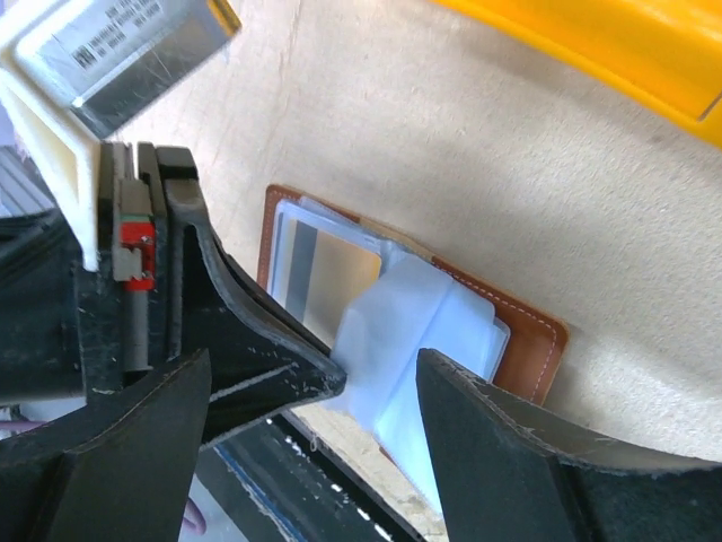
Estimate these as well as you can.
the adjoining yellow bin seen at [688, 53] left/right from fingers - right 3 in
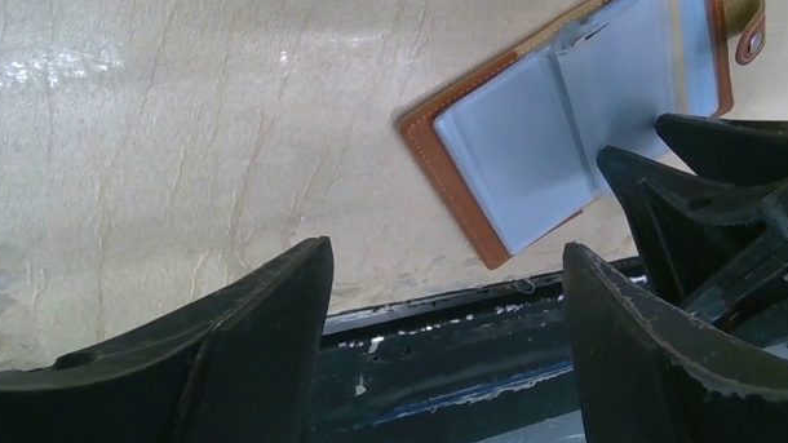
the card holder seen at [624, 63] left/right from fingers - right 3 in
